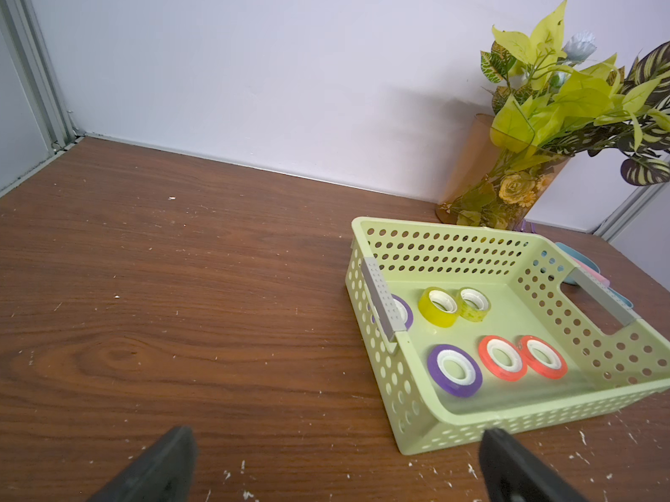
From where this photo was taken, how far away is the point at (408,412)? 0.197 metres
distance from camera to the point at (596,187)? 0.687 metres
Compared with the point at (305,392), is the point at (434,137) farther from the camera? yes
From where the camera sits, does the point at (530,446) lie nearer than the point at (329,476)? no
